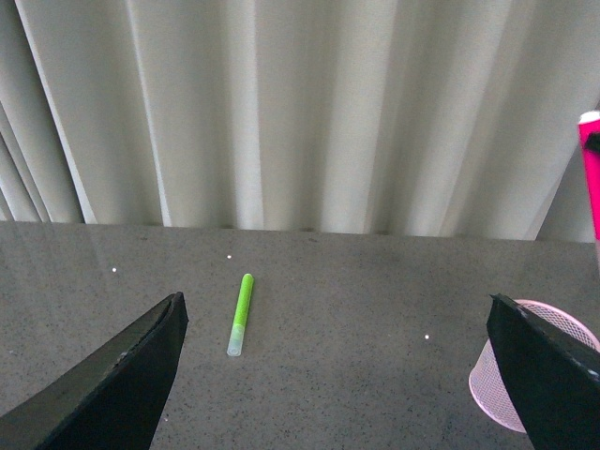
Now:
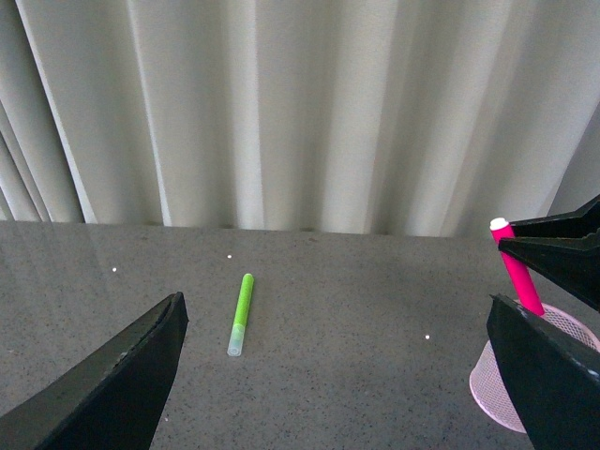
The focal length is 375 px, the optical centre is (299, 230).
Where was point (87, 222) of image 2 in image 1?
[87, 223]
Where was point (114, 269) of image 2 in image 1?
[114, 269]
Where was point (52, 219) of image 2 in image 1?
[52, 220]
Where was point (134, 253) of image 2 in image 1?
[134, 254]
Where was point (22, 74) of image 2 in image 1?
[21, 75]
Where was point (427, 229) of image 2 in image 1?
[427, 229]
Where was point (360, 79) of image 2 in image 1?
[359, 79]
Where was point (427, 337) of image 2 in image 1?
[426, 336]
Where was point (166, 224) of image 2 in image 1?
[166, 224]
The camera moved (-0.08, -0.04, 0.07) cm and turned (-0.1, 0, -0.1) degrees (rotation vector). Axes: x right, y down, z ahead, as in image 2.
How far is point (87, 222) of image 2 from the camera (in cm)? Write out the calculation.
Same point in image 1: (87, 223)
Lens distortion: small
Without the rotation = (87, 223) rotated by (0.1, 0, 0.1) degrees = (87, 222)
Parallax in x = 87 − 87 = 0 px, too small to triangulate
Depth by eye ≈ 64.5 cm
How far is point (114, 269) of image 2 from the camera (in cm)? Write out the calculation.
Same point in image 1: (114, 269)
Lens distortion: small
Without the rotation = (114, 269) rotated by (0.1, 0, 0.1) degrees = (114, 268)
Parallax in y = 268 − 269 = -1 px, too small to triangulate
Depth by eye ≈ 54.3 cm
